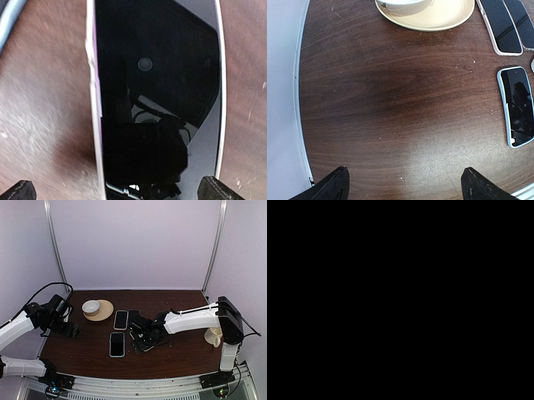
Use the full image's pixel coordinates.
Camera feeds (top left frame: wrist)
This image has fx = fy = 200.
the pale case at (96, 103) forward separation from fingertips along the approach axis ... 4 centimetres.
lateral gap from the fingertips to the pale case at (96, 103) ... Left 1 centimetre.
